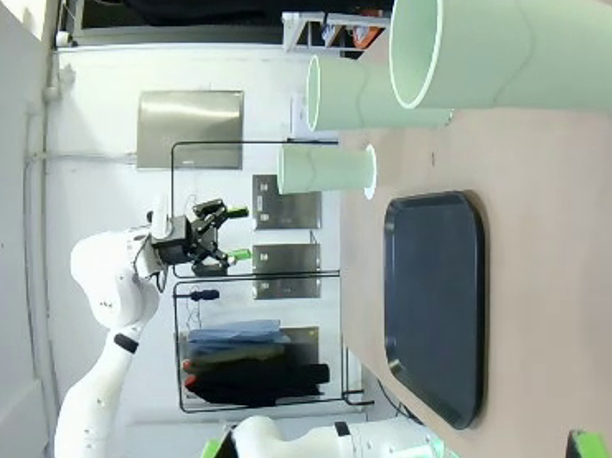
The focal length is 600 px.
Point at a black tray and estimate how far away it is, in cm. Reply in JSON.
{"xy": [433, 233], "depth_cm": 73.1}
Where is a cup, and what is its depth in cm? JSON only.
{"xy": [480, 37], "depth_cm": 27.8}
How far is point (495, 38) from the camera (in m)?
0.281
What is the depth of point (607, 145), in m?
0.395
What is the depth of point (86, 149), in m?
4.020
